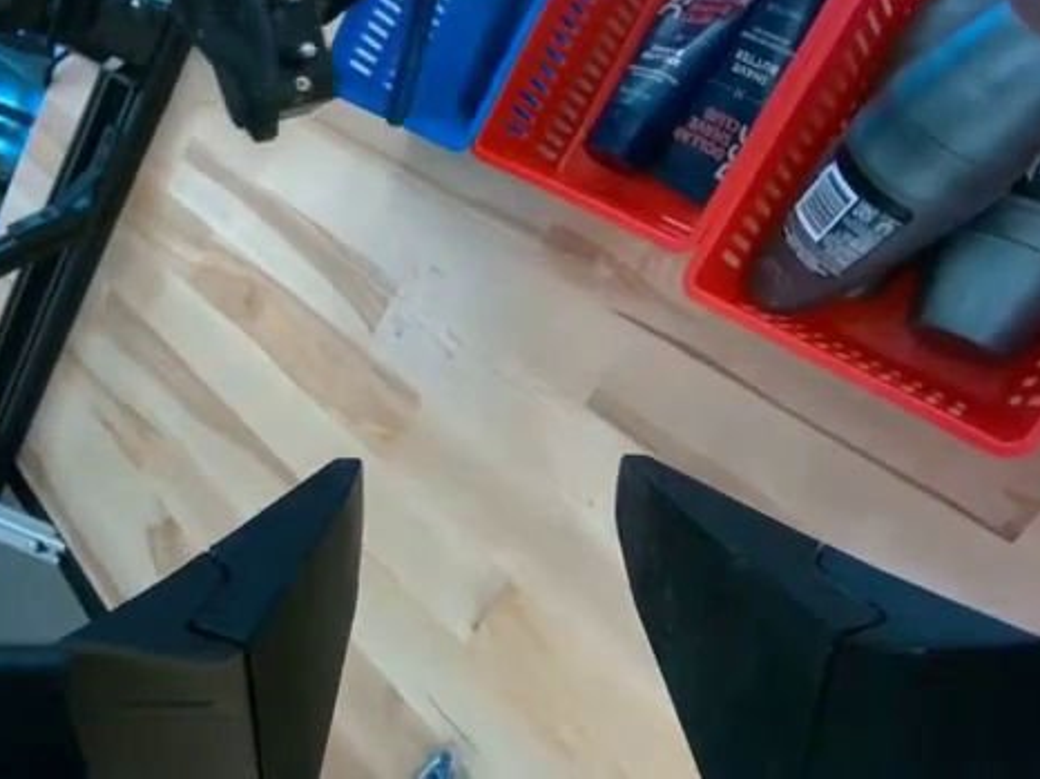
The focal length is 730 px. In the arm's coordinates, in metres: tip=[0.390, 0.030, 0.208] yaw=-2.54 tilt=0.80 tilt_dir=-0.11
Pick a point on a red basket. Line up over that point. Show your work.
Red basket: at (860, 369)
Where the gripper would land: (808, 482)
Gap right in the image ≈ 0.027 m
Gap up in the image ≈ 0.036 m
Image right, in the arm's axes = (cos(yaw), sin(yaw)) = (cos(-2.54), sin(-2.54)) = (-0.824, -0.566)
Image up, in the arm's axes = (-sin(yaw), cos(yaw)) = (0.566, -0.824)
Move = gap right * image right + gap up * image up = 0.027 * (-0.824, -0.566) + 0.036 * (0.566, -0.824) = (-0.002, -0.045) m
Target = tip + move = (0.390, 0.030) + (-0.002, -0.045) = (0.388, -0.015) m
Distance to move = sqrt((-0.002)^2 + (-0.045)^2) = 0.045 m
Lined up before moving (within 0.02 m)? 0.045 >= 0.02, so no
